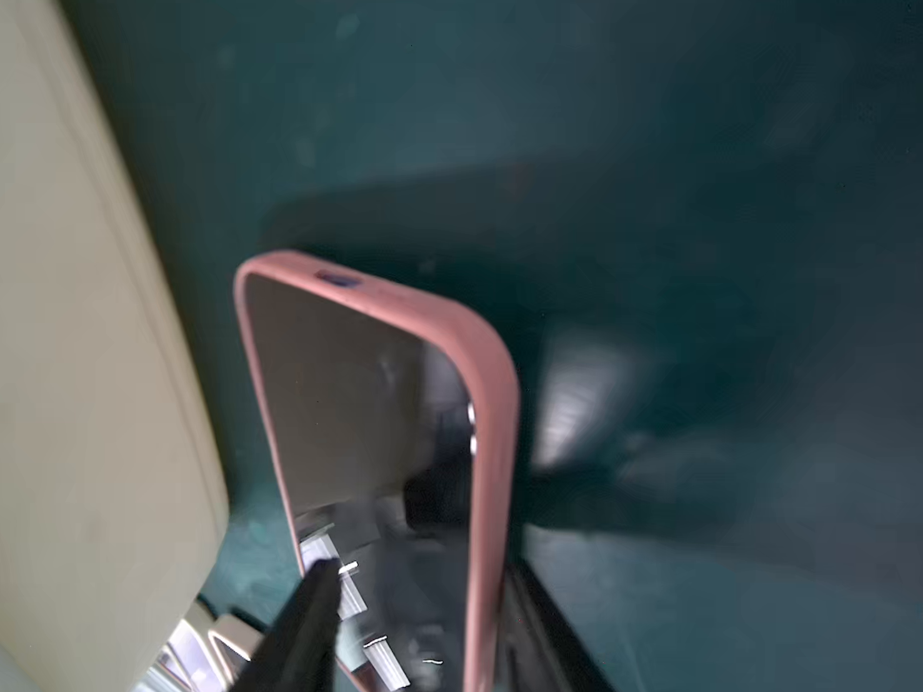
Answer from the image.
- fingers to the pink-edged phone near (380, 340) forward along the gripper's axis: 0.8 centimeters
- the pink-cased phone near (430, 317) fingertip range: 6.1 centimeters
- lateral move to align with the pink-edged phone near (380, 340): left by 0.5 centimeters
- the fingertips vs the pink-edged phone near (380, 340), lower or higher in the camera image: lower
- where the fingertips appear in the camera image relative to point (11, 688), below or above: above
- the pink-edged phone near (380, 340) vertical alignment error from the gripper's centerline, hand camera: up by 5.4 centimeters
